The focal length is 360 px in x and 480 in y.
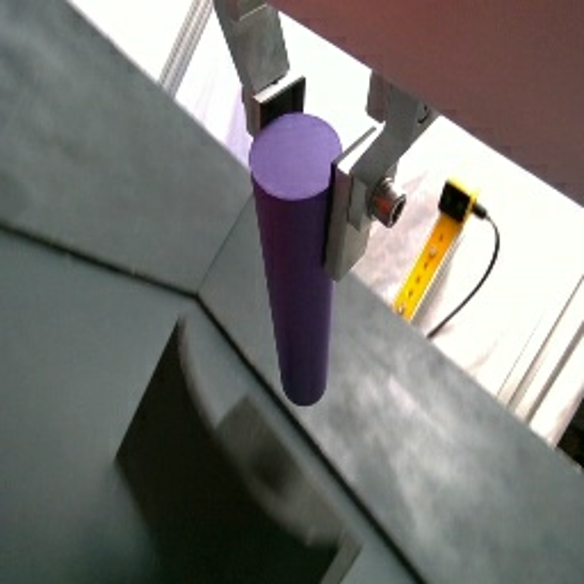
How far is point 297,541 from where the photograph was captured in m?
0.147

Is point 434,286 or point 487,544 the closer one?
point 487,544

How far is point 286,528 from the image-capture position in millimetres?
150

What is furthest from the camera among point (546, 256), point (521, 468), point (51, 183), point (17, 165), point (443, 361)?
point (546, 256)

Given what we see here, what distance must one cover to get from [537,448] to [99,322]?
0.461m

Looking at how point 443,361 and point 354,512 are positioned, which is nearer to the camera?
point 354,512

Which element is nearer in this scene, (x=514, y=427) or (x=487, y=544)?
(x=487, y=544)

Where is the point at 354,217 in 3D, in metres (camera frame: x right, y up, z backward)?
(0.021, 0.018, -0.110)

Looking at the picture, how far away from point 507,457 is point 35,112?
21.65 inches

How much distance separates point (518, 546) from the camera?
13.29 inches

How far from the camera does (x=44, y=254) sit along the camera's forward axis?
32.7 cm

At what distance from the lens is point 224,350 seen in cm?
44.3

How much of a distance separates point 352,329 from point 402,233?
0.679 feet

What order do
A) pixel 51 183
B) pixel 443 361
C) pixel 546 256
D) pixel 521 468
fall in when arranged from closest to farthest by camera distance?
pixel 51 183
pixel 521 468
pixel 443 361
pixel 546 256

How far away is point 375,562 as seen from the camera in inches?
12.02

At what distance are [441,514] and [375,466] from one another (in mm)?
70

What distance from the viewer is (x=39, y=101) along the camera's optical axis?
0.341 meters

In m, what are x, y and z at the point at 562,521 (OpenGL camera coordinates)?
(0.275, -0.169, -0.351)

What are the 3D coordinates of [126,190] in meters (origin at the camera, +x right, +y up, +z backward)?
(-0.185, 0.091, -0.416)

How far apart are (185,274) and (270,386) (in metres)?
0.168

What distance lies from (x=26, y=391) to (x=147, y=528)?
91 millimetres

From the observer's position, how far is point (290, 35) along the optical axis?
80.2cm

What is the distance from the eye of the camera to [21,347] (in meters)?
0.223
